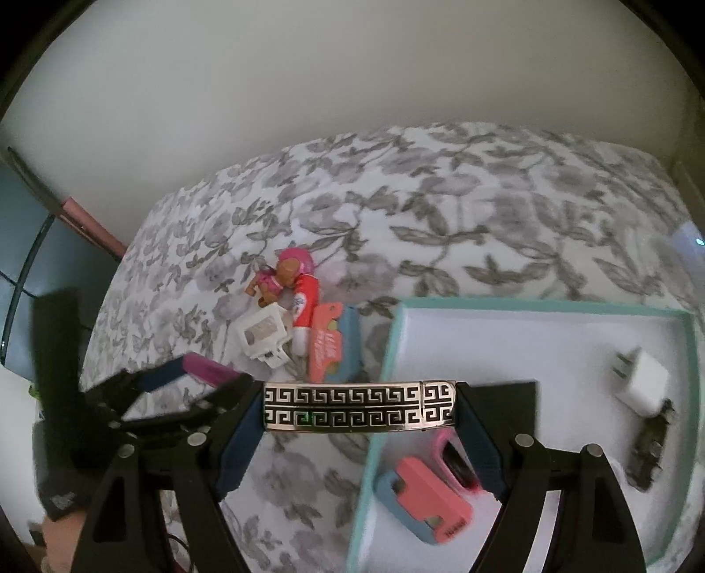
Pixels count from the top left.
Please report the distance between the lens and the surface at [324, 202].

about 32.2 cm

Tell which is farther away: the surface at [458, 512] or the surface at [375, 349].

the surface at [375, 349]

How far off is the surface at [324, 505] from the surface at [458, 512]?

about 10.9 cm

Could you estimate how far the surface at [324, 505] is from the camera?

about 18.0 cm

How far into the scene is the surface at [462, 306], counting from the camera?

about 19.0 cm

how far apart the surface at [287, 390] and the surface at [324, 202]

about 27.6 cm

